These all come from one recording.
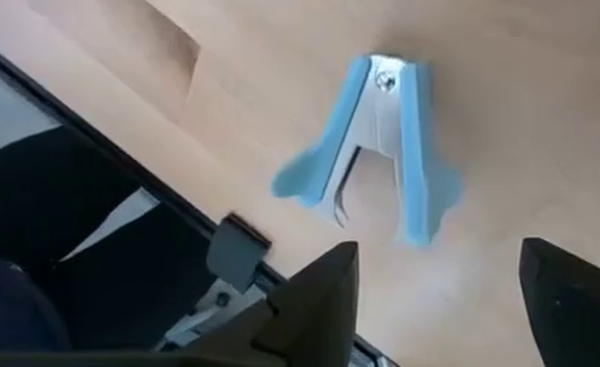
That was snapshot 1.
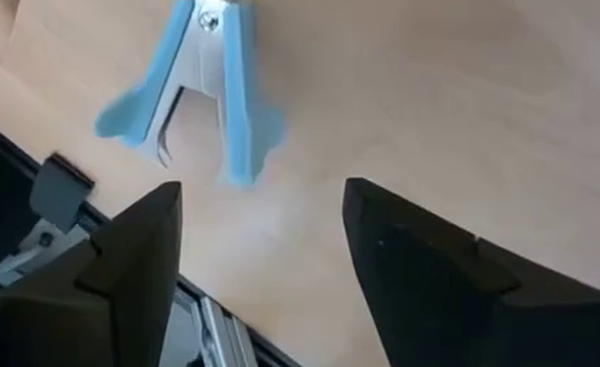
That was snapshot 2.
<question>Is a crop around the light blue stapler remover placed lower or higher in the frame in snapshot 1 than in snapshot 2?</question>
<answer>lower</answer>
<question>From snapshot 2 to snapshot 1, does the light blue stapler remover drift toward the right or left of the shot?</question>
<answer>right</answer>
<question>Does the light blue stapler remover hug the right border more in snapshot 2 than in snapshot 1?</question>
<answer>no</answer>
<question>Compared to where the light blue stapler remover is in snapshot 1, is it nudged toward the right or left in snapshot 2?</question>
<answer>left</answer>
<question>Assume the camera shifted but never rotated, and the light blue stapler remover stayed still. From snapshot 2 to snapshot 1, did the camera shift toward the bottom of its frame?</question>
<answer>no</answer>
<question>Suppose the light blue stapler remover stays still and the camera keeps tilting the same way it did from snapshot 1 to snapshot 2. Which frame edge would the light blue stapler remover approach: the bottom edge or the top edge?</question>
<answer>the top edge</answer>
